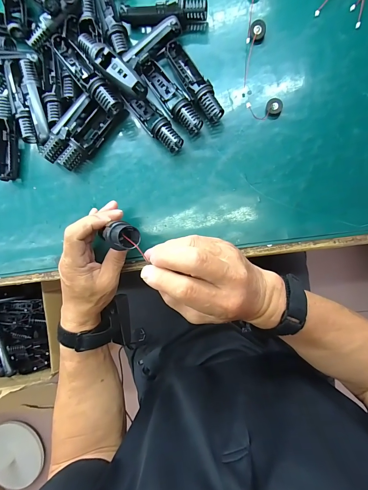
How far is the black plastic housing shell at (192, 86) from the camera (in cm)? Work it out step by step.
Edges: (166, 45), (222, 117)
Physical size ≈ 12.2 cm
Size in pixels = √((222 − 166)² + (117 − 45)²) = 91 px
Focal length ≈ 260 px
Distance from the camera = focal length × physical size ÷ size in pixels = 260 × 12.2 ÷ 91 = 34.9 cm
